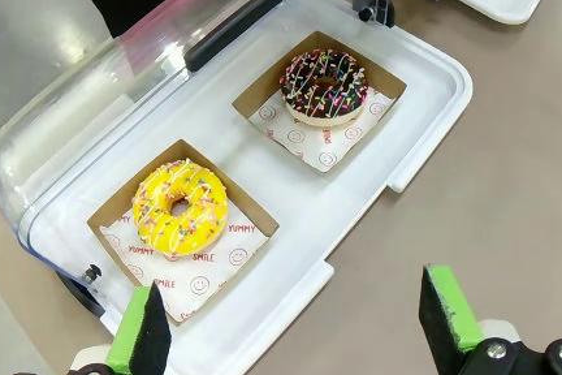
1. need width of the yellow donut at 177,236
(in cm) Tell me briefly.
Measured across, the yellow donut at 177,236 comes to 9.0 cm.
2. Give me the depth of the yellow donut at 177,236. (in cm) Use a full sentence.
The picture puts the yellow donut at 177,236 at a depth of 41.9 cm.
